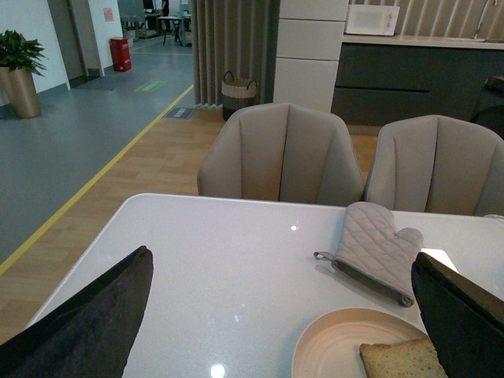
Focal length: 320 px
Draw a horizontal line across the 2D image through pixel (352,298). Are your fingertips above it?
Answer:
yes
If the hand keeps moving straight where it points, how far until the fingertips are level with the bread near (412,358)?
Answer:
16.1 cm
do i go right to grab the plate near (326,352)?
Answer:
yes
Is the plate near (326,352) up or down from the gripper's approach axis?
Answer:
down
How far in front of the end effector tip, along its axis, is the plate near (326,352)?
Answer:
18.8 cm
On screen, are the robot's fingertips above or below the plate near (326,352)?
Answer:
above
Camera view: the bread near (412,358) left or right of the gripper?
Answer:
right
